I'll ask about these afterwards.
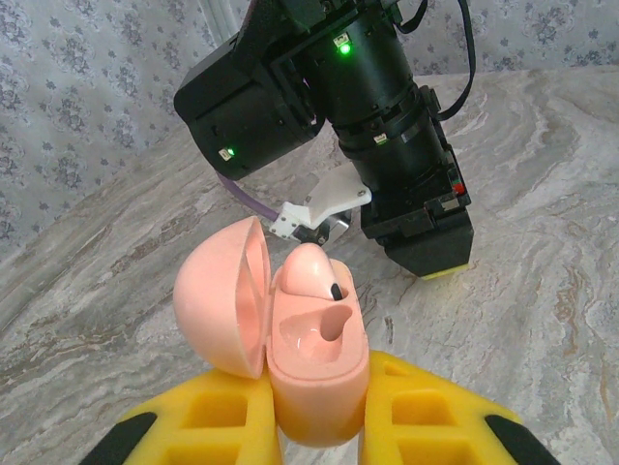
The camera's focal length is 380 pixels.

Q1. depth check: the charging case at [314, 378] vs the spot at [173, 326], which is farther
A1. spot at [173, 326]

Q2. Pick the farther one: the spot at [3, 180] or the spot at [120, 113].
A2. spot at [120, 113]

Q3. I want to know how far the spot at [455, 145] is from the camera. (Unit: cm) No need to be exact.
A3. 44

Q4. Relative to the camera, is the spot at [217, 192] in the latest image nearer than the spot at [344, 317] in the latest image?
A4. No

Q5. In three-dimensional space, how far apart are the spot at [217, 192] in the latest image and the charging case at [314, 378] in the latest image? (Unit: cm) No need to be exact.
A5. 45

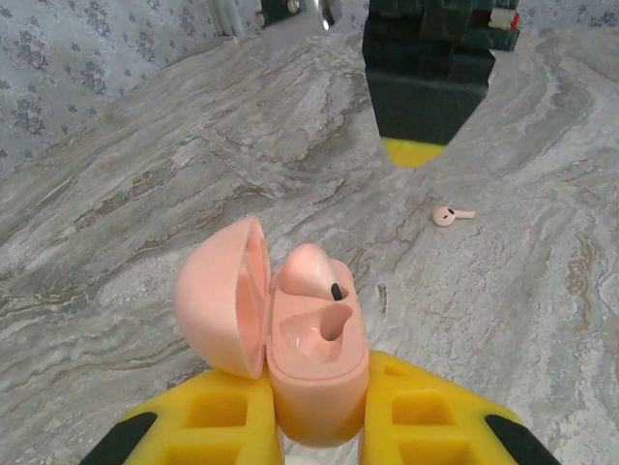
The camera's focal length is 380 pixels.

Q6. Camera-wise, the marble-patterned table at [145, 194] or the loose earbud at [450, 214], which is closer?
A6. loose earbud

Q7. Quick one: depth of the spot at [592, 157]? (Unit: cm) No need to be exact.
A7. 31

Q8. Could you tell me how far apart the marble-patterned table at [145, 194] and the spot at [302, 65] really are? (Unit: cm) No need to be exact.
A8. 30

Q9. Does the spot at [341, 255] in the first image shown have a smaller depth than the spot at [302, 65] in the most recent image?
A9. Yes

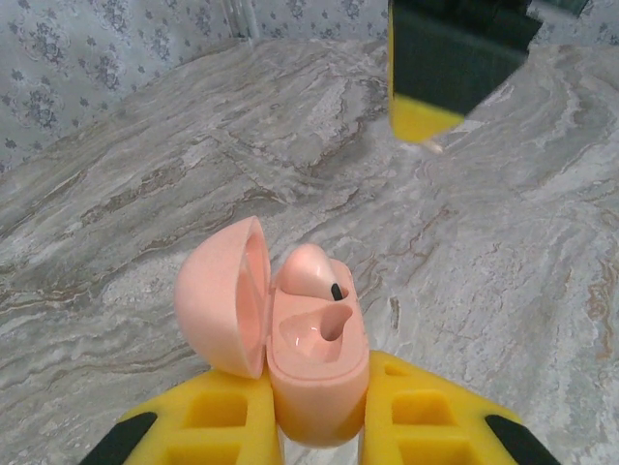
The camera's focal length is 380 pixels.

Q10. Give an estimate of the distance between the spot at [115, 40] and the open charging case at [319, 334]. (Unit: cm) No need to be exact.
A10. 66

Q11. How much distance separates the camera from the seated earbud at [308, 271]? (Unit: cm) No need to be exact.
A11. 9

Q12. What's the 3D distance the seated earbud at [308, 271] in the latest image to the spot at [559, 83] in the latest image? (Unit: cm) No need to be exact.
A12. 46

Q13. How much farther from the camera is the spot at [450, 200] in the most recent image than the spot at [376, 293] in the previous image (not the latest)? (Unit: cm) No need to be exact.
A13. 6

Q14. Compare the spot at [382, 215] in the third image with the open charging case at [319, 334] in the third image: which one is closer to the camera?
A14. open charging case at [319, 334] in the third image

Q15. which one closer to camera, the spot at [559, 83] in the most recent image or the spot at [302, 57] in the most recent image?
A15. spot at [559, 83] in the most recent image

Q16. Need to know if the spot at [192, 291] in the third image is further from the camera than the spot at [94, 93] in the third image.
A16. No

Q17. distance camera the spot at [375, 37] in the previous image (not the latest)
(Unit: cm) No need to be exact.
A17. 18

